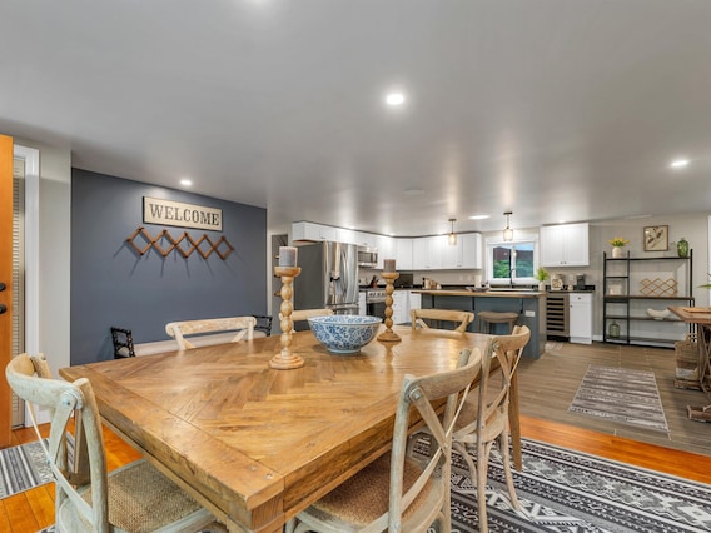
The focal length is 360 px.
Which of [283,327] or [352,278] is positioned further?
[352,278]

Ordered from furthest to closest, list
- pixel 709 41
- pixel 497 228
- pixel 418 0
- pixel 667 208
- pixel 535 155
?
pixel 497 228 > pixel 667 208 > pixel 535 155 > pixel 709 41 > pixel 418 0

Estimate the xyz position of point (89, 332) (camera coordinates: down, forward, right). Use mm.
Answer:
(617, 3328, -2497)

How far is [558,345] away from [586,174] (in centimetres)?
351

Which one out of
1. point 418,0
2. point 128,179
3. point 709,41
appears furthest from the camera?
point 128,179

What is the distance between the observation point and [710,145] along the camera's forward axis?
2874 mm

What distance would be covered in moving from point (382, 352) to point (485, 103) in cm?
156

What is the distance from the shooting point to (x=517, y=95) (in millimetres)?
2073

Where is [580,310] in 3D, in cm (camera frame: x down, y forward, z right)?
(78, 649, 390)

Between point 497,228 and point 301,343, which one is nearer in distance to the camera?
point 301,343

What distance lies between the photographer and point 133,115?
225 centimetres

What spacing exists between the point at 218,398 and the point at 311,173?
9.14 feet

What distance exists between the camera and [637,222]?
6.51m

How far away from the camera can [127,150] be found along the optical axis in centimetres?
285

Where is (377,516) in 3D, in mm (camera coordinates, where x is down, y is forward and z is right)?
(654, 957, 56)

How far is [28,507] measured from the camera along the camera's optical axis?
1734mm

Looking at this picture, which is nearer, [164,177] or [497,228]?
[164,177]

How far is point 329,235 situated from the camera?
670 cm

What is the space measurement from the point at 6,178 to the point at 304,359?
2.45 meters

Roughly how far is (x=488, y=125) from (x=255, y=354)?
206cm

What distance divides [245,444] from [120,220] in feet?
11.9

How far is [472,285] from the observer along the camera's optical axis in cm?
809

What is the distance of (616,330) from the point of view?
6474mm
